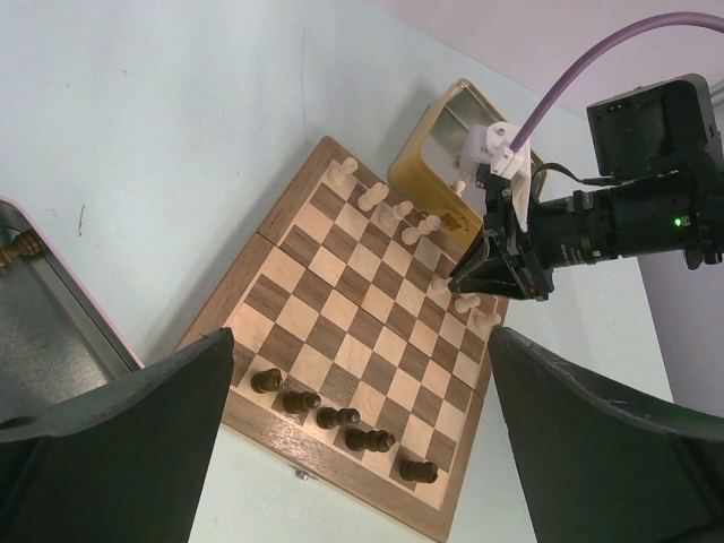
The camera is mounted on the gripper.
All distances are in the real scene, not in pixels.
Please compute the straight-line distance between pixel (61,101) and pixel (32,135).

1.5 in

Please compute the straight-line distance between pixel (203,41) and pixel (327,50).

5.9 in

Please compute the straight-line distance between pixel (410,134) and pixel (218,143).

9.8 in

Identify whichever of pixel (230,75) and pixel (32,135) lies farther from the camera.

pixel (230,75)

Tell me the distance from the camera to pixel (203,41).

16.9 in

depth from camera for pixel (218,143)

16.0 in

